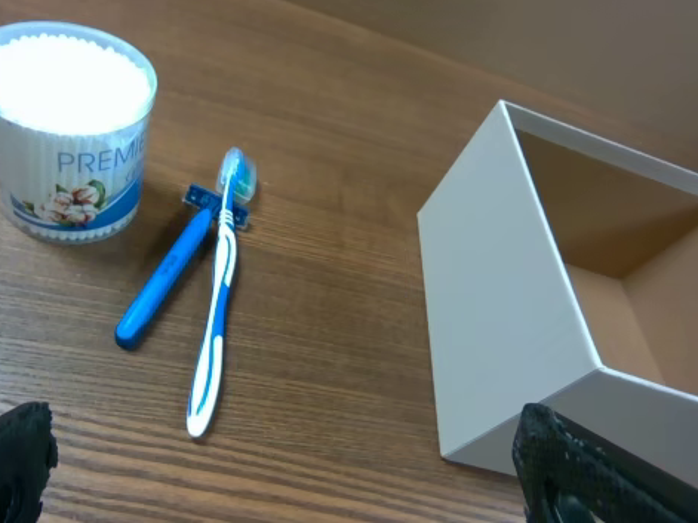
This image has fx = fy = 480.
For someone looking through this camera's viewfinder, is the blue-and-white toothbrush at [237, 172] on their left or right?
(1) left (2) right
1
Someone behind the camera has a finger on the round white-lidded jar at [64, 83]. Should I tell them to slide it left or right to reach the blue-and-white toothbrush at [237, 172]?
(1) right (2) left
1
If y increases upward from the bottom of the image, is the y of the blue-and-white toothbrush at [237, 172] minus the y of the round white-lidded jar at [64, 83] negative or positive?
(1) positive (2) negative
2
